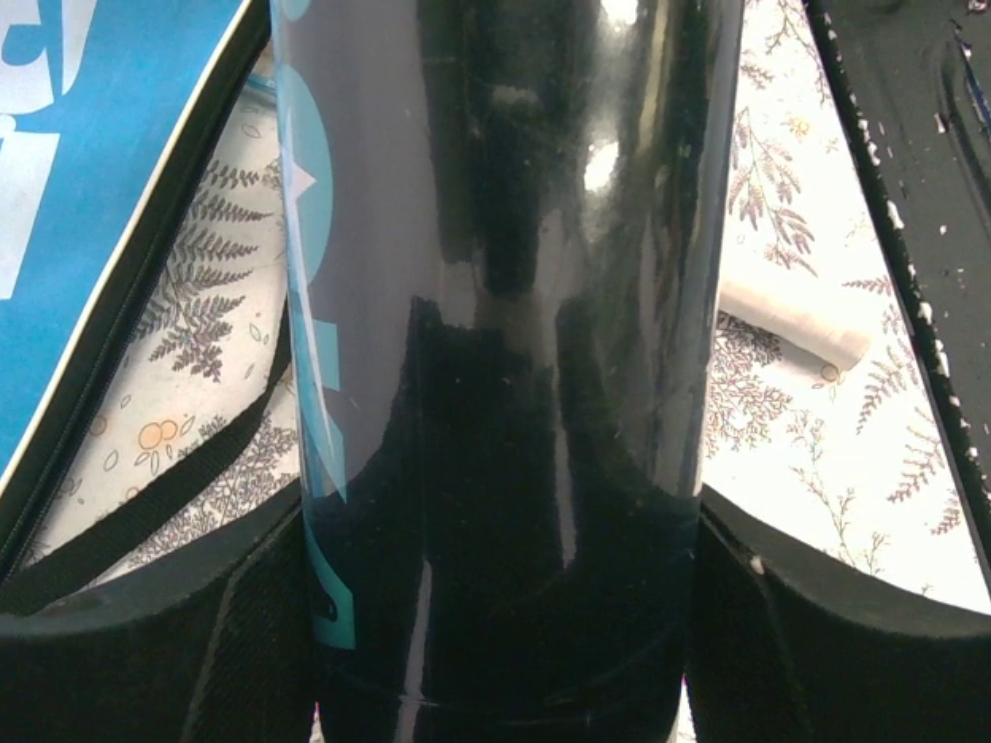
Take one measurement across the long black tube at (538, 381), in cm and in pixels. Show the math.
Real span: about 5.6 cm
Endpoints: (297, 381), (705, 381)
Span in the image = 705 - 297 = 408 px
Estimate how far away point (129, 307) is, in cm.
27.9
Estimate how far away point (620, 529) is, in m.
0.091
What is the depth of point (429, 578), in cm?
8.9
